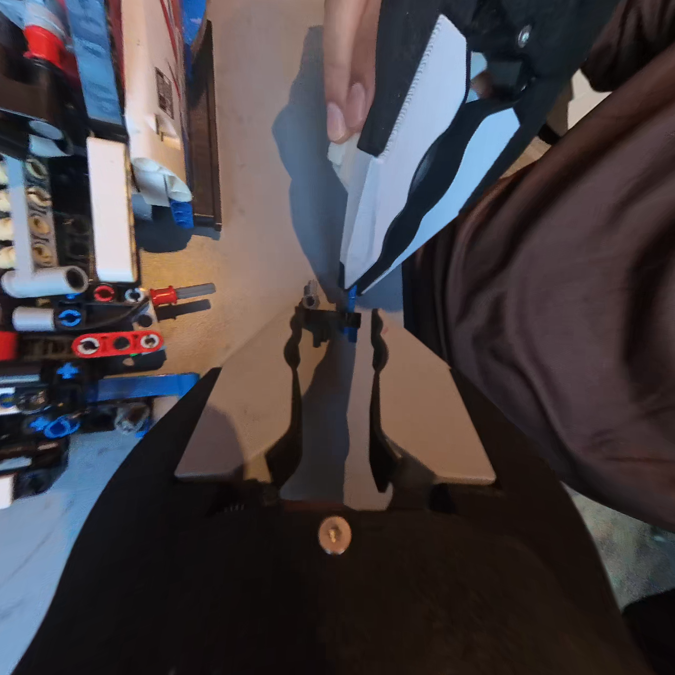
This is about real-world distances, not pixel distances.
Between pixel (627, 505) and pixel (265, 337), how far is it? About 0.327 m, straight-line.
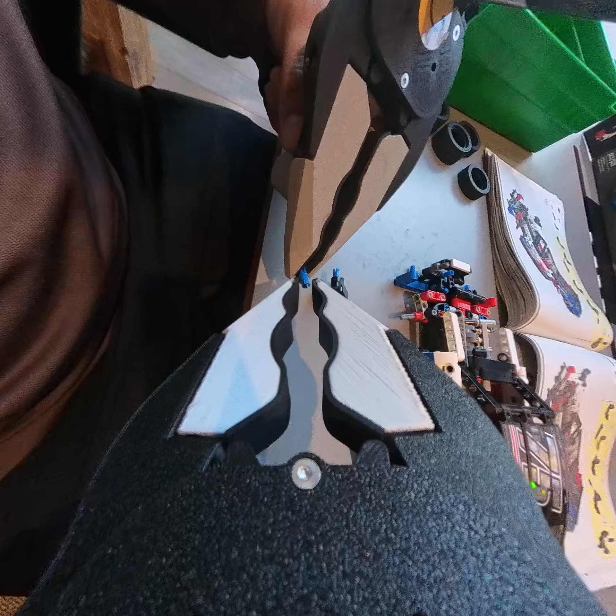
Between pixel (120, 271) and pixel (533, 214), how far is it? About 0.512 m, straight-line.
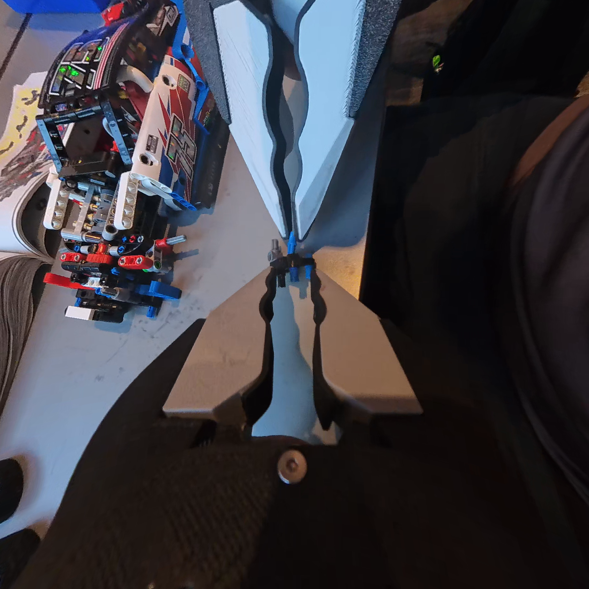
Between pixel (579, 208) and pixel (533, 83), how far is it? About 0.767 m, straight-line.
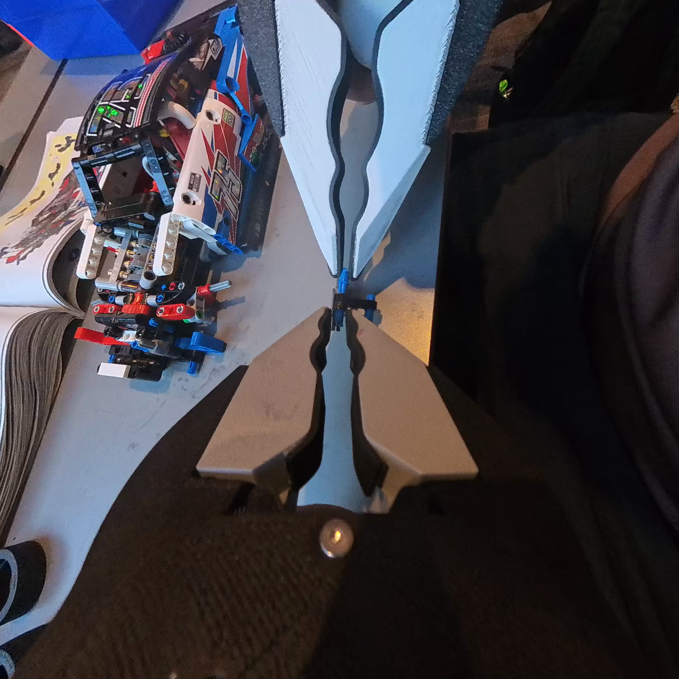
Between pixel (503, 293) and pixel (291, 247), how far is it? About 0.167 m, straight-line.
